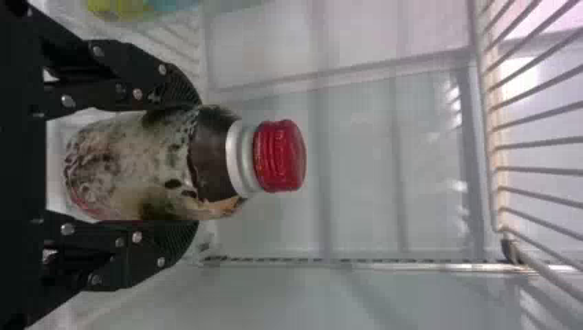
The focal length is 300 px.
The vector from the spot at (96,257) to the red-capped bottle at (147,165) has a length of 46 millimeters.
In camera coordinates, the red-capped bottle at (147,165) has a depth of 137 millimeters.
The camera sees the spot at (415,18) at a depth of 280 millimeters.
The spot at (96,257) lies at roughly 105 millimeters from the camera.
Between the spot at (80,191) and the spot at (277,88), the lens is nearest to the spot at (80,191).
